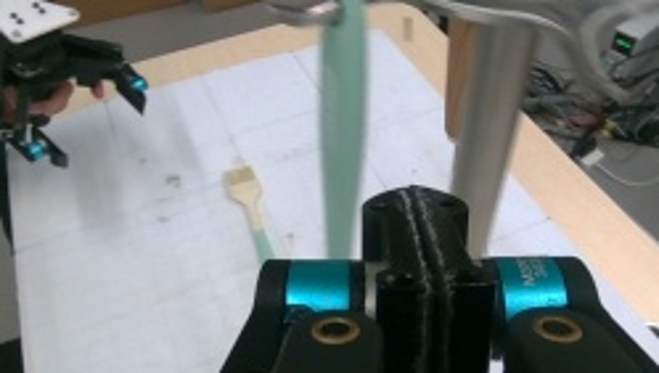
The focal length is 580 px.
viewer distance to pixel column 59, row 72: 53.7 centimeters.
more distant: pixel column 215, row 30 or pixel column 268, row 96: Pixel column 215, row 30.
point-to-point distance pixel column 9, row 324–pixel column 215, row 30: 117.7 centimeters.
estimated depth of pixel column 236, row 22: 205.1 centimeters.
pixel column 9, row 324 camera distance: 124.8 centimeters.
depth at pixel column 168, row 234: 58.4 centimeters.
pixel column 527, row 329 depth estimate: 6.9 centimeters.
